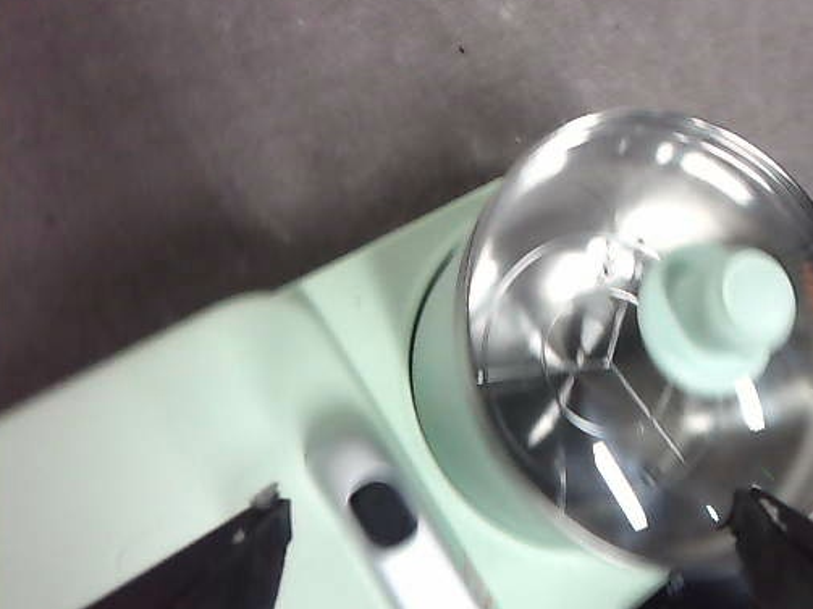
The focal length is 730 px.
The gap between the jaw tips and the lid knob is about 0.114 m.
